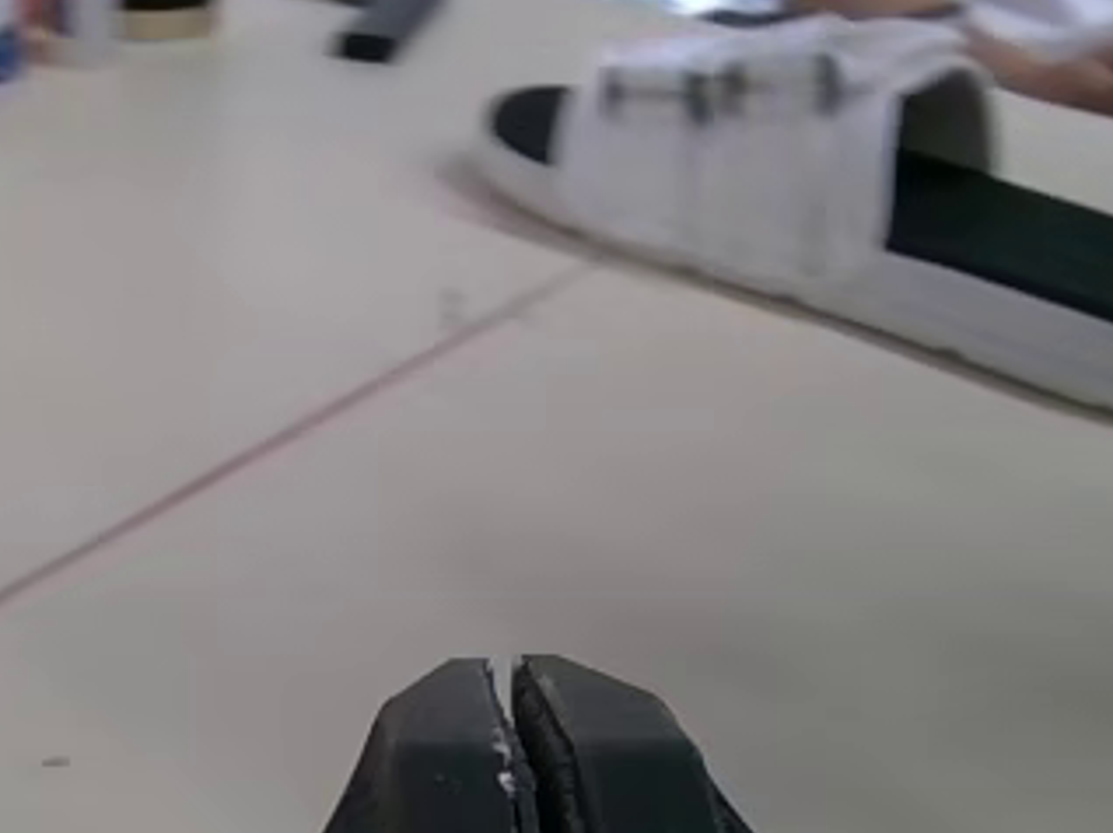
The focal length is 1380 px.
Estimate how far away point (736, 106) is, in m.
0.375
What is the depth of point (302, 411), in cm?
32.3
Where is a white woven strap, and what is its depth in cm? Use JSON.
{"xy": [733, 159], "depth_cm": 37.9}
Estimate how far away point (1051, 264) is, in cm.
36.2
